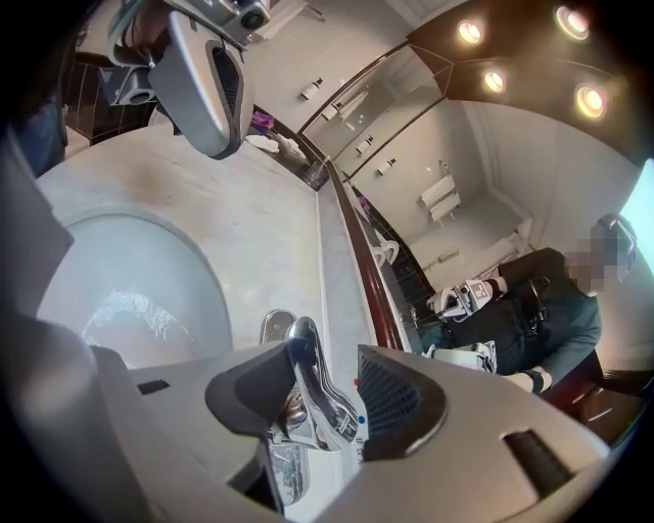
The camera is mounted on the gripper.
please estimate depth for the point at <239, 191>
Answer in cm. Approximately 31.8 cm.
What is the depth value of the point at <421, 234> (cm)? Approximately 158.8 cm.
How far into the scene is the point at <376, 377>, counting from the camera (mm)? Approximately 75 mm.
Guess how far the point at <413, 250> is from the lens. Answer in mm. Approximately 1673 mm.
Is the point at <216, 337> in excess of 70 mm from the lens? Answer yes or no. Yes.
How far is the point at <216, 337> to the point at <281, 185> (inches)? Approximately 19.7 in.
